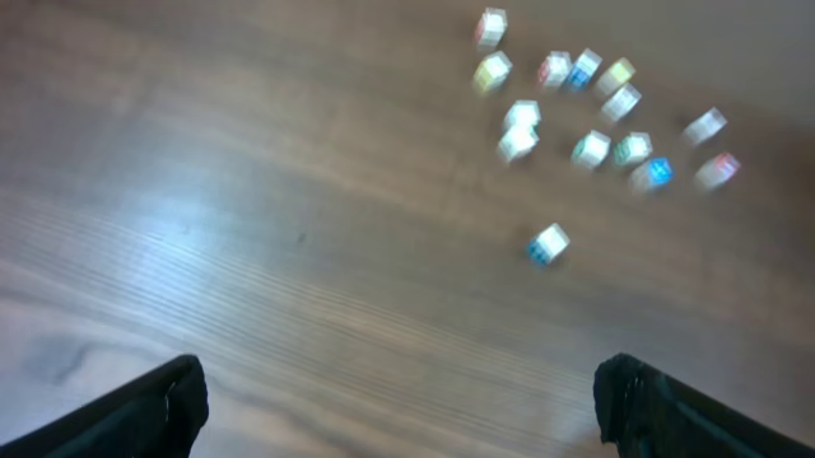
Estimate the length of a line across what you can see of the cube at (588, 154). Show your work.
True span ≈ 4.6 cm
Opposite edges: (583, 166), (599, 134)
Span in the image = √((599 − 583)² + (166 − 134)²) = 36 px
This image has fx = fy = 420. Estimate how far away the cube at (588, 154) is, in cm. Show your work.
Distance = focal length × true span ÷ span in the image = 420 × 4.6 ÷ 36 = 53.7 cm
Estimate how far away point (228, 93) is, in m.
0.49
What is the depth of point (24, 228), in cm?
39.5
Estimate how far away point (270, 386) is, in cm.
39.5
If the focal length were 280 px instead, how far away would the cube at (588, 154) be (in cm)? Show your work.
Distance = focal length × true span ÷ span in the image = 280 × 4.6 ÷ 36 = 35.8 cm
